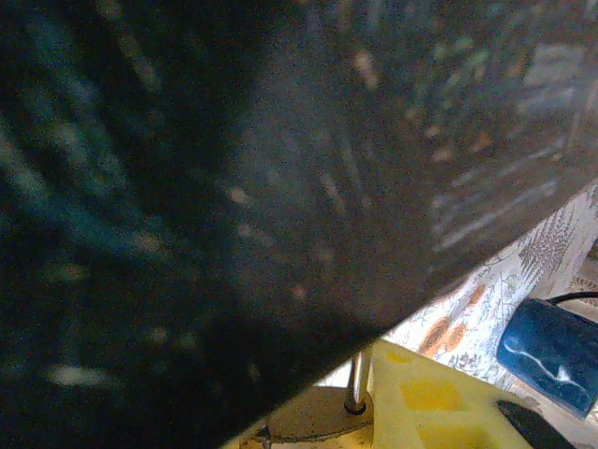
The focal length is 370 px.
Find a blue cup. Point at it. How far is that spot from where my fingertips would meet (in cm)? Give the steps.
Where the fingertips would meet: at (309, 358), depth ≈ 9.4 cm
Blue cup: at (548, 343), depth ≈ 34.0 cm
Forward = object depth - fingertip depth = 34.0 - 9.4 = 24.6 cm
Right of the fingertips ≈ 23.1 cm
Down from the fingertips ≈ 7.8 cm
Total distance = √(forward² + right² + down²) = √(24.6² + 23.1² + 7.8²) = 34.6 cm
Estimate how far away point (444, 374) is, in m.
0.071
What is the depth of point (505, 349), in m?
0.370
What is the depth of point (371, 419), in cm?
7.3
